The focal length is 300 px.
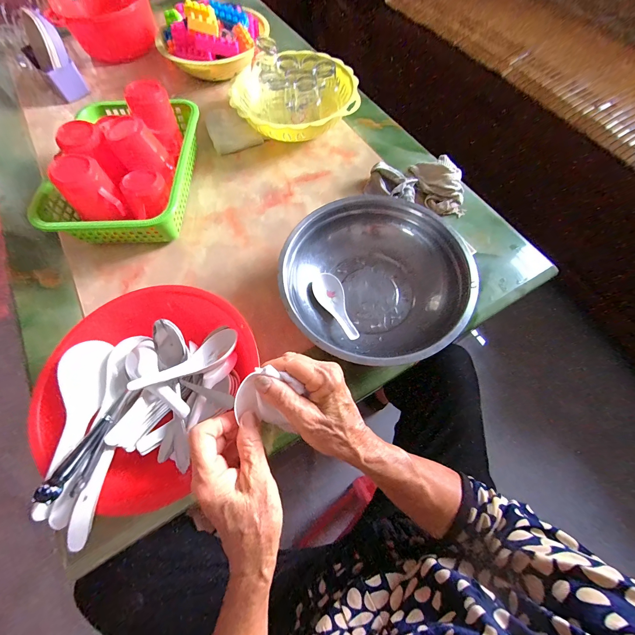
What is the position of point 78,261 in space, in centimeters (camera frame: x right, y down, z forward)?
(-40.6, -9.5, 50.3)

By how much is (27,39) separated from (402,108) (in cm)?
110.7

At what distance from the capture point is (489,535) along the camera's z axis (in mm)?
274

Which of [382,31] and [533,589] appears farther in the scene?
[382,31]

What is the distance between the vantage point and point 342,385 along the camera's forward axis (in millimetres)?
258

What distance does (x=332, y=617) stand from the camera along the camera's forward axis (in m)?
0.280

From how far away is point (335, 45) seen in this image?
1.165 m

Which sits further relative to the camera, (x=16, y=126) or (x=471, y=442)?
(x=16, y=126)

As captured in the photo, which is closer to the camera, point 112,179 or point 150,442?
point 150,442

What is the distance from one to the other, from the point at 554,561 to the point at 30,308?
708 mm

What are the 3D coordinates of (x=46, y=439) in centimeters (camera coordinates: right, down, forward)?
(-29.0, 13.1, 31.6)

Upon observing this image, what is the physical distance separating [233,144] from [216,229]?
0.682 feet

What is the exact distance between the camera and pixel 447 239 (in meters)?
0.429

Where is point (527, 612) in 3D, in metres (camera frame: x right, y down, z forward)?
(0.149, 0.209, 0.210)

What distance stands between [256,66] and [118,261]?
46.1 cm

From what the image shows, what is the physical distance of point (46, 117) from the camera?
683 mm

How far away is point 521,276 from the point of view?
480 mm

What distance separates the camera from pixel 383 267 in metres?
0.484

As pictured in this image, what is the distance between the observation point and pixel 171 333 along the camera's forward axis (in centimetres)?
35.8

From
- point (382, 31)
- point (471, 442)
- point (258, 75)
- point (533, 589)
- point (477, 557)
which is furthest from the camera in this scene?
point (382, 31)

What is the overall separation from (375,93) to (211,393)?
134.9 centimetres

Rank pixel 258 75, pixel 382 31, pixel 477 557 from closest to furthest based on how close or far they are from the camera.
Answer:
1. pixel 477 557
2. pixel 258 75
3. pixel 382 31

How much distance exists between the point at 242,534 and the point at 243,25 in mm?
922
